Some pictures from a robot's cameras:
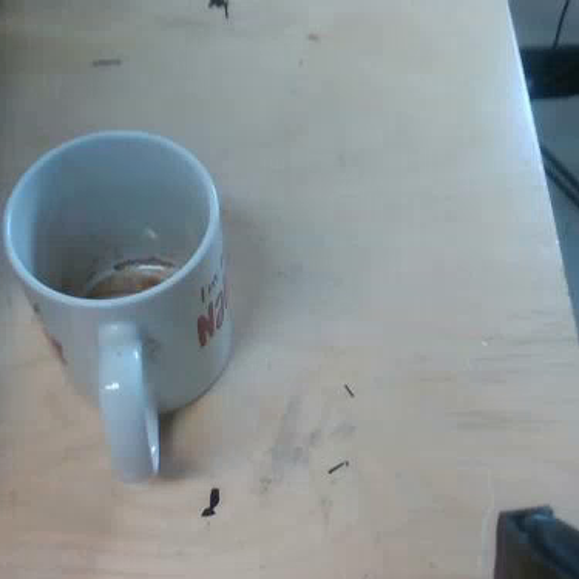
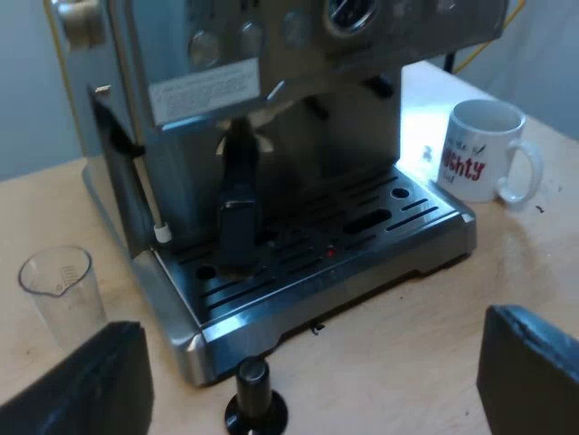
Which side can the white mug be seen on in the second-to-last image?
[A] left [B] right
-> A
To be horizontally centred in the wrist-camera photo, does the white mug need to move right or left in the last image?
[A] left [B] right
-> A
